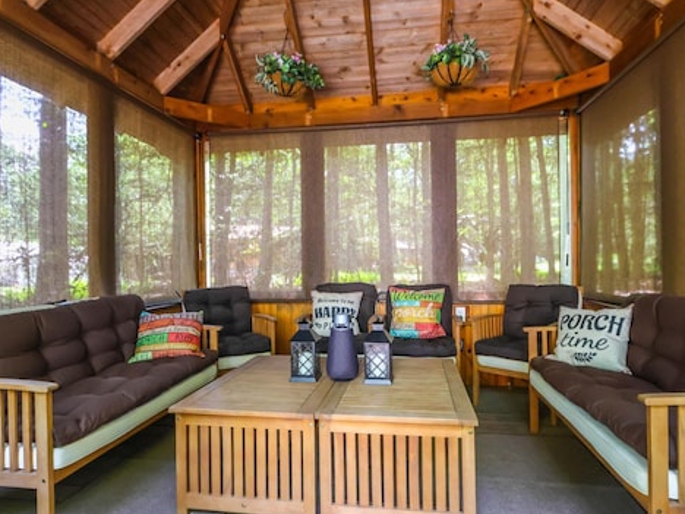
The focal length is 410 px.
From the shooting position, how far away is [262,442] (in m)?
1.74

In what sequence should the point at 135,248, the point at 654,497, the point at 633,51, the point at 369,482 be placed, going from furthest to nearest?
the point at 135,248 > the point at 633,51 > the point at 369,482 > the point at 654,497

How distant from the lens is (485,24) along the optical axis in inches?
135

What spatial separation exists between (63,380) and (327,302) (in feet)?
6.53

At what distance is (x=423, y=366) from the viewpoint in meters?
2.37

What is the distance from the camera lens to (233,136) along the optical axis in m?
4.22

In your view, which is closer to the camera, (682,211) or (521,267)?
(682,211)

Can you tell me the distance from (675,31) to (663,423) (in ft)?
7.69

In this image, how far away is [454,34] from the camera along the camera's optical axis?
3.50m

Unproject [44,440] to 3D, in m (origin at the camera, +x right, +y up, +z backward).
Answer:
(-1.13, -0.69, -1.57)

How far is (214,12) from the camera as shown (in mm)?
3525

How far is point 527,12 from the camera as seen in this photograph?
128 inches

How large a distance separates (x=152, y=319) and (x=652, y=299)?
313cm

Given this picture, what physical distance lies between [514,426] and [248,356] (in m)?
1.98

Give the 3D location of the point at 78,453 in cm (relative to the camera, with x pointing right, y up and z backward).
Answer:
(-108, -80, -170)

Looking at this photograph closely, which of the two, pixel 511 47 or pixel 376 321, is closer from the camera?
pixel 376 321

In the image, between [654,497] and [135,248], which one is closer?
[654,497]

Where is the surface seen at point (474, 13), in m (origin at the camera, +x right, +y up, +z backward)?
(1.12, 2.05, -3.38)

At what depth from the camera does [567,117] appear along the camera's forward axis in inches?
145

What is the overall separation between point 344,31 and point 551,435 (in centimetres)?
354

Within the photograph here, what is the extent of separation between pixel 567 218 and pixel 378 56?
231 cm

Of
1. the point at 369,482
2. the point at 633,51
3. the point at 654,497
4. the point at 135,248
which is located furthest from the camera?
the point at 135,248

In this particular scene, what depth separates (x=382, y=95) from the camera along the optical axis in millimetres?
3954
